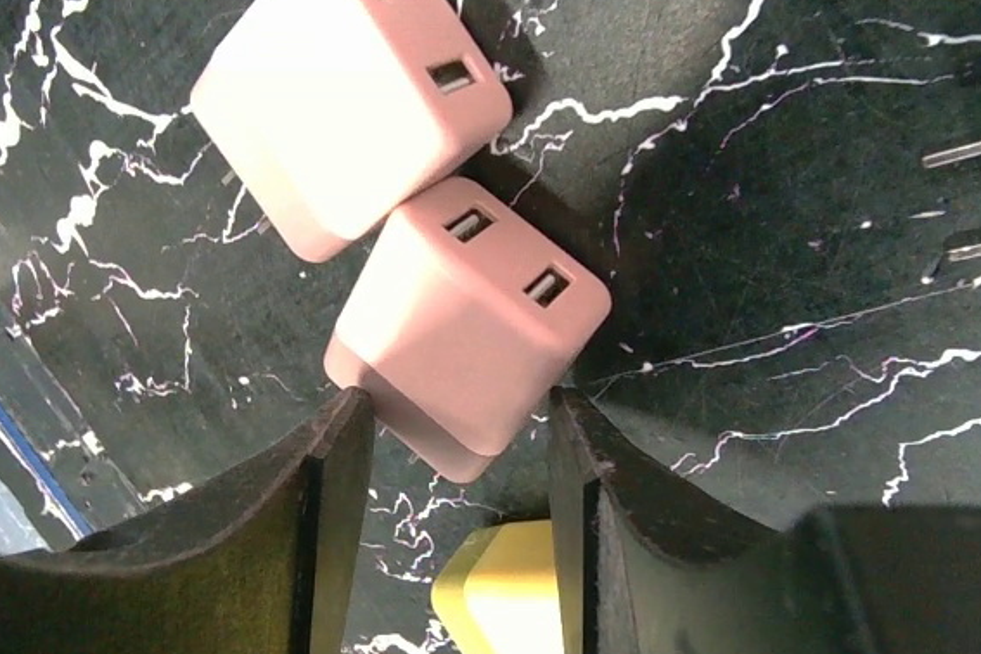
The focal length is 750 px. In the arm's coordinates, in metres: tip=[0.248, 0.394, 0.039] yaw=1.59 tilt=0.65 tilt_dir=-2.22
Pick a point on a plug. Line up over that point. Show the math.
Plug: pixel (350, 97)
Where the gripper would land: (456, 402)
Gap right in the picture ≈ -0.013 m
Gap up in the picture ≈ 0.059 m
Picture right, in the arm's axes = (cos(yaw), sin(yaw)) = (cos(1.59), sin(1.59)) = (-0.019, 1.000)
Picture up, in the arm's axes = (-sin(yaw), cos(yaw)) = (-1.000, -0.019)
Move = gap right * picture right + gap up * picture up = -0.013 * (-0.019, 1.000) + 0.059 * (-1.000, -0.019) = (-0.059, -0.014) m
Target = tip + move = (0.248, 0.394) + (-0.059, -0.014) = (0.189, 0.380) m
Length of the move = sqrt((-0.059)^2 + (-0.014)^2) = 0.061 m
Lined up to begin with (within 0.02 m)? 0.061 >= 0.02, so no
